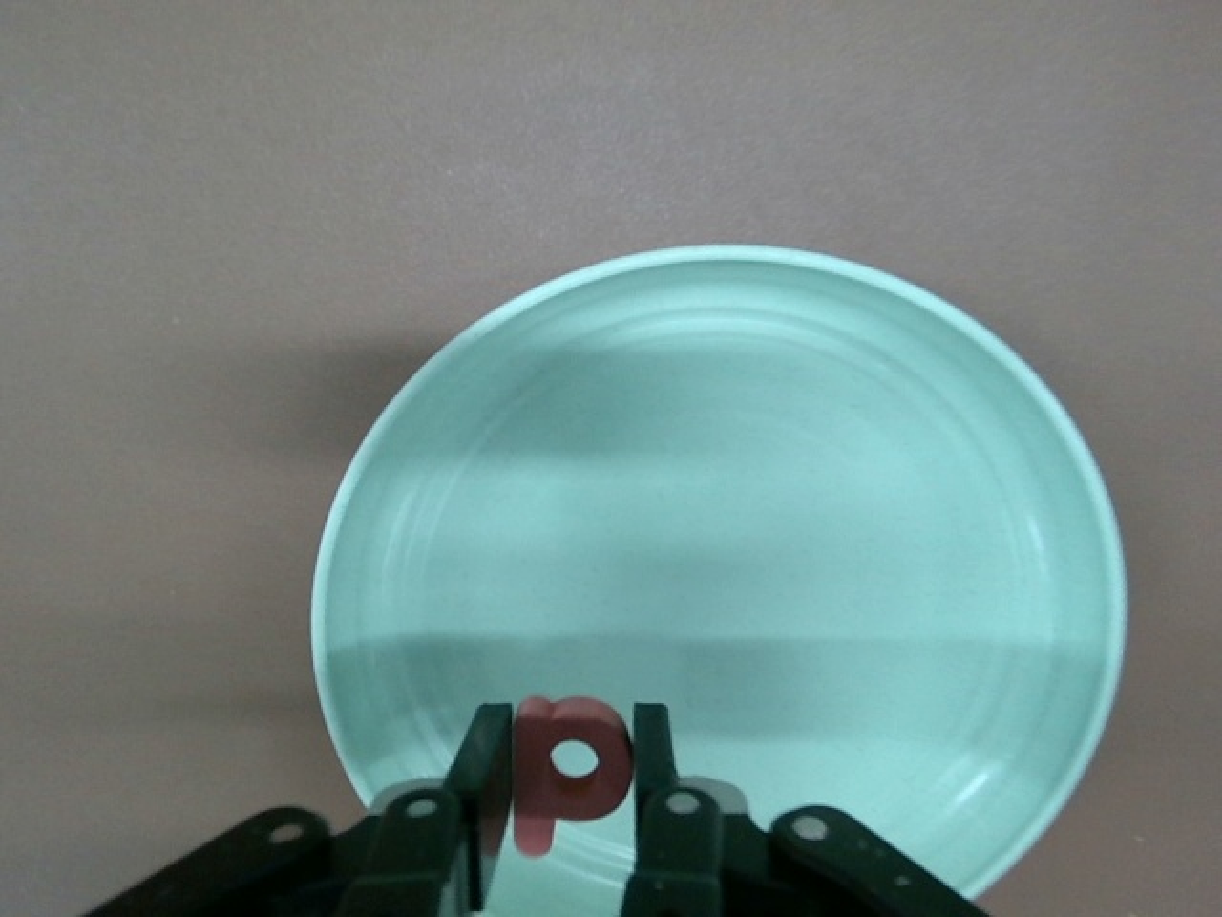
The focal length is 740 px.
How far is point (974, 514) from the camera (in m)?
0.19
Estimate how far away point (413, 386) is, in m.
0.17
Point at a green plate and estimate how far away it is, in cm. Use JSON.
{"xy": [764, 342], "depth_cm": 18.1}
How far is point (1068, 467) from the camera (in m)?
0.17
